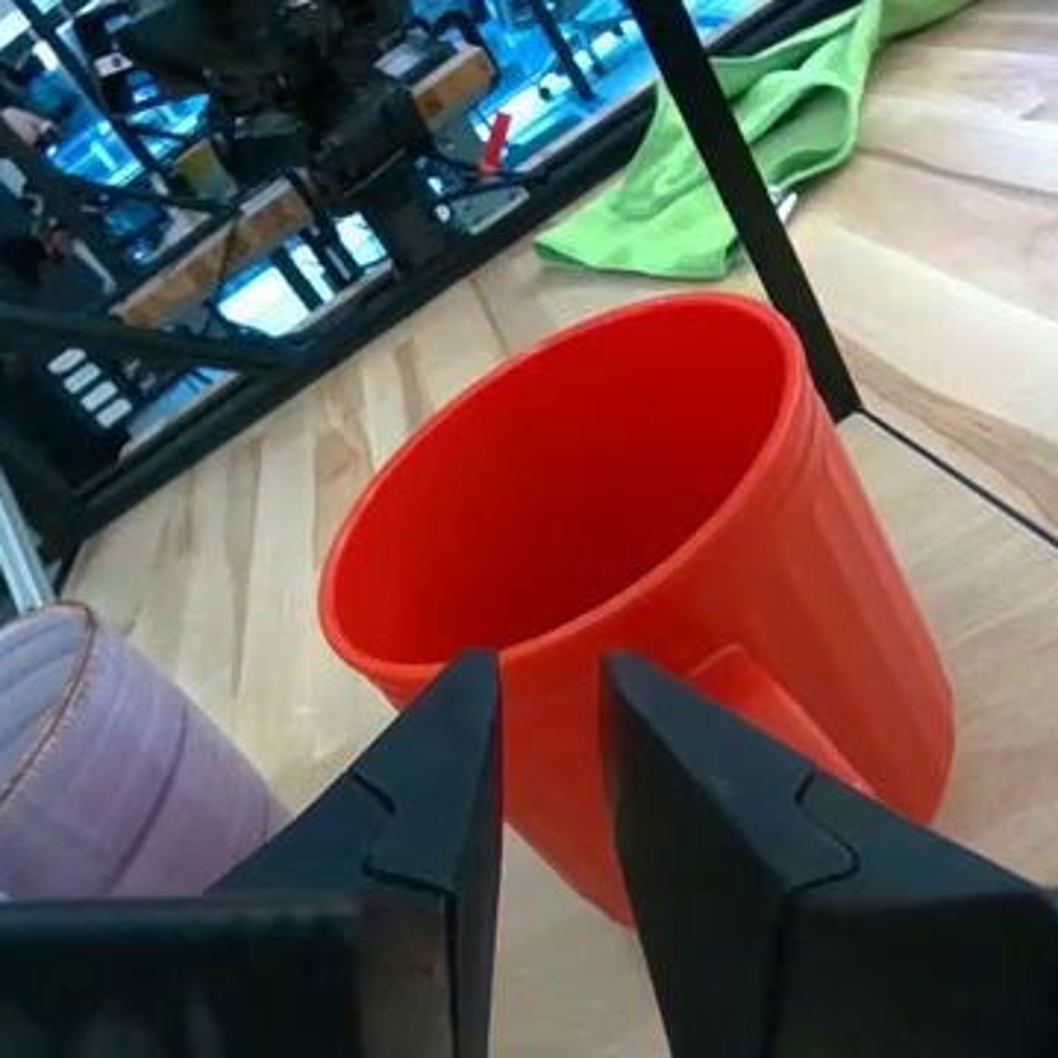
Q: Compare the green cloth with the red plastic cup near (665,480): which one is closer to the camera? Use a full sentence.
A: Out of the green cloth and the red plastic cup near (665,480), closest to the camera is the red plastic cup.
